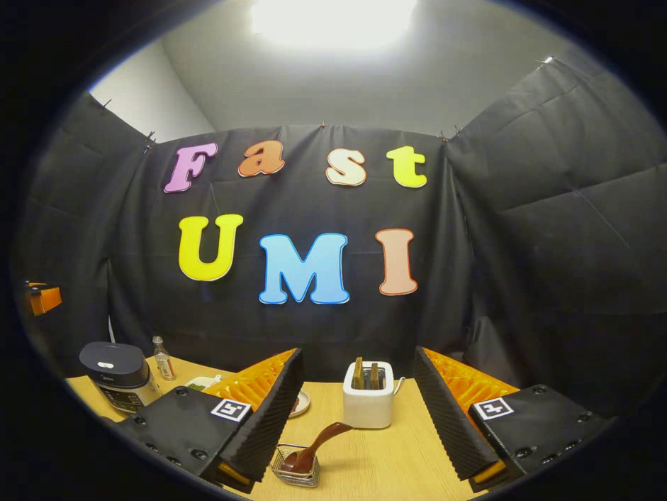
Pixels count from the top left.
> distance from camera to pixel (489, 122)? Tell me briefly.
Its depth is about 0.648 m.
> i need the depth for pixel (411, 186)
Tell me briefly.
About 0.998 m.
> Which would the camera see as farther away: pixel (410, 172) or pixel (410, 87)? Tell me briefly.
My answer is pixel (410, 87).
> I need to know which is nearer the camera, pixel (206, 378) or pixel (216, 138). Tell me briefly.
The closer one is pixel (206, 378).
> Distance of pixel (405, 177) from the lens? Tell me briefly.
That's 1.010 m.
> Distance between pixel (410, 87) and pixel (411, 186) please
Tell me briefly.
approx 1.683 m
